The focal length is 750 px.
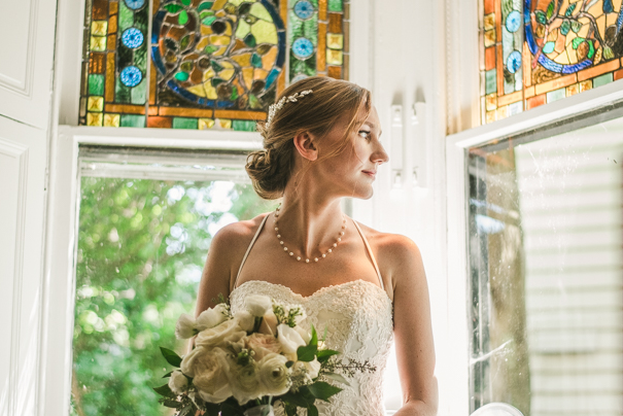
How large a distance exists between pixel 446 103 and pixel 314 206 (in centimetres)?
111

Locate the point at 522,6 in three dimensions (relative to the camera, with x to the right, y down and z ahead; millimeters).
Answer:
(874, -834, 3045)

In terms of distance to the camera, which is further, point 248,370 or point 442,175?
point 442,175

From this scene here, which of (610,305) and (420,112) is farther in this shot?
(420,112)

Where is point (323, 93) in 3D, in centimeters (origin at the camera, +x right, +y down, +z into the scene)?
(4, -37, 239)

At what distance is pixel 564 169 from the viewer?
9.13ft

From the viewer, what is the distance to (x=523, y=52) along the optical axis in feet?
9.92

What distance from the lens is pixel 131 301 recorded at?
10.5 ft

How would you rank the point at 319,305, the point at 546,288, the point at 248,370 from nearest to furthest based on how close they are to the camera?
1. the point at 248,370
2. the point at 319,305
3. the point at 546,288

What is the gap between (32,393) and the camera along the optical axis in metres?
2.93

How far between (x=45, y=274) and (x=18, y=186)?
389 millimetres

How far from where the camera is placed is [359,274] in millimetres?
2398

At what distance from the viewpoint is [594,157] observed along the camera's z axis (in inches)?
106

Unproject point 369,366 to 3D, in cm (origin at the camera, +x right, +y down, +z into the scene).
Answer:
(18, 49, 230)

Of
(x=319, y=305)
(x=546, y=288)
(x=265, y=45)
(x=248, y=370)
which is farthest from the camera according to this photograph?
(x=265, y=45)

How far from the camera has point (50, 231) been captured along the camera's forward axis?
122 inches

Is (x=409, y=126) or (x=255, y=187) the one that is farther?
(x=409, y=126)

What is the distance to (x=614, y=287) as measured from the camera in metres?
2.60

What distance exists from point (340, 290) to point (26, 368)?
136 cm

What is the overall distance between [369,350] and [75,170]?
1.58 metres

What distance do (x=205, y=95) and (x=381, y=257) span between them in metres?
1.25

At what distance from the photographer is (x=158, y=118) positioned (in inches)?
128

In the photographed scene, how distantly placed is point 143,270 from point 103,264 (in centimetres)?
17
